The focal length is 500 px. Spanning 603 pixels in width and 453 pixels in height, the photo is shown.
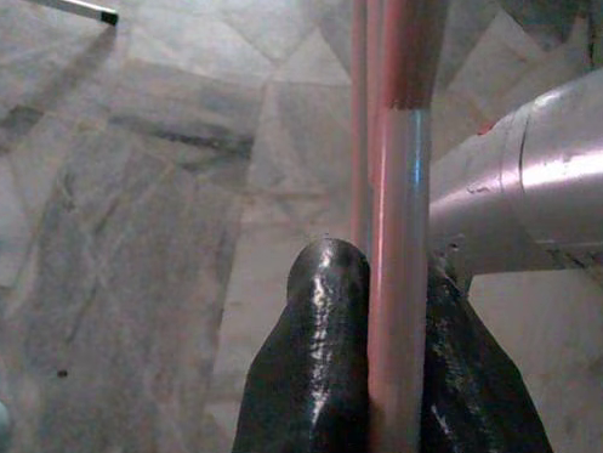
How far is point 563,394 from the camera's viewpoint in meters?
0.789

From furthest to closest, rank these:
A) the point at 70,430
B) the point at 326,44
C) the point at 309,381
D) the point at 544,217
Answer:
the point at 326,44 → the point at 70,430 → the point at 544,217 → the point at 309,381

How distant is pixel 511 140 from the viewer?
0.824 feet

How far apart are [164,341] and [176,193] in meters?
0.253

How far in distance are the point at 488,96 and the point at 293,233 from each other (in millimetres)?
550

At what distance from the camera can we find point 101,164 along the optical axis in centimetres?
86.5

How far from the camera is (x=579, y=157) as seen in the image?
21.4 centimetres

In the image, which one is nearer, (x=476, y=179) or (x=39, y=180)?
(x=476, y=179)

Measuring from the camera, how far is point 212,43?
101.1 centimetres

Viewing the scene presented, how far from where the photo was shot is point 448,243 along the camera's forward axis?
0.290m

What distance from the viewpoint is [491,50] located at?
1.116 metres

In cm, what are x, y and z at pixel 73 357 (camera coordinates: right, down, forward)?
(-32.8, 18.9, 72.3)

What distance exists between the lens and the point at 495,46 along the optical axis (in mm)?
1125

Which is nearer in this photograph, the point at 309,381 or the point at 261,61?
the point at 309,381

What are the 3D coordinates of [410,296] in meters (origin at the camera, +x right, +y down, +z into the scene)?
(0.013, 0.008, 0.057)

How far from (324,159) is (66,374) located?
0.543 metres

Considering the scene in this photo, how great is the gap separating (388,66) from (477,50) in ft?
3.891

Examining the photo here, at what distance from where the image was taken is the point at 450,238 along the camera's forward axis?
0.286 meters

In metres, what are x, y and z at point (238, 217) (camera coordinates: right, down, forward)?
(-0.106, -0.014, 0.844)

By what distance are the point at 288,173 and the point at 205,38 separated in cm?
35.3

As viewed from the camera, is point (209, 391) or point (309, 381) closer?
point (309, 381)

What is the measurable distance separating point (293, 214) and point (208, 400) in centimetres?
33.0

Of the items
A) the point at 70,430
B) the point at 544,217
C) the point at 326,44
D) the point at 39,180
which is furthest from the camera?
the point at 326,44
